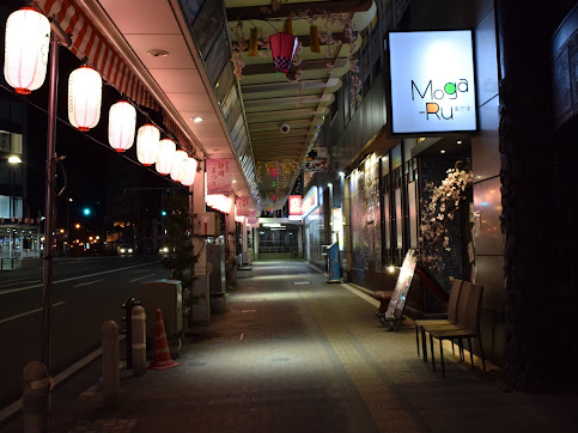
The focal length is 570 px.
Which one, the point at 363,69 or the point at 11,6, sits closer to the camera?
the point at 363,69

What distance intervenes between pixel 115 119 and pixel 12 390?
180 inches

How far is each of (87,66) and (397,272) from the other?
873cm

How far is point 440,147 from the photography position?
10458 millimetres

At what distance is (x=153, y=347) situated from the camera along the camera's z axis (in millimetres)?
8577

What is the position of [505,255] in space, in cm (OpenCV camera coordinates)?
(249, 45, 650)

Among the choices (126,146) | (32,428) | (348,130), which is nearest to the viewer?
(32,428)

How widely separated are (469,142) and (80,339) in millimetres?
8587

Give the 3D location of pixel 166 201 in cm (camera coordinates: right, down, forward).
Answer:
(-251, -31, 1172)

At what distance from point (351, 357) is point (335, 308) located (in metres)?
6.45

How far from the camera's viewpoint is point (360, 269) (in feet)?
69.2

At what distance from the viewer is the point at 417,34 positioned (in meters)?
8.01

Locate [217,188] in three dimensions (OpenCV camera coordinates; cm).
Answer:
(-201, -79, 1591)

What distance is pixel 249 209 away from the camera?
33494 millimetres

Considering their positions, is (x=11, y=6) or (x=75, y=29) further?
(x=11, y=6)

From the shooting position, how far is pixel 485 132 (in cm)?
760

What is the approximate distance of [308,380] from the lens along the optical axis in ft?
24.2

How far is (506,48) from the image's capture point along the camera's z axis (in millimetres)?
6419

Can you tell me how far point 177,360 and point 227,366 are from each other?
40.9 inches

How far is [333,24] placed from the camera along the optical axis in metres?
12.3

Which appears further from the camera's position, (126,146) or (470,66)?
(126,146)

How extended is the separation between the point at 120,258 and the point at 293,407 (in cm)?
6325

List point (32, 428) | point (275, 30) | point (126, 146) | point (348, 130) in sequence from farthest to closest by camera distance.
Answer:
point (348, 130)
point (275, 30)
point (126, 146)
point (32, 428)
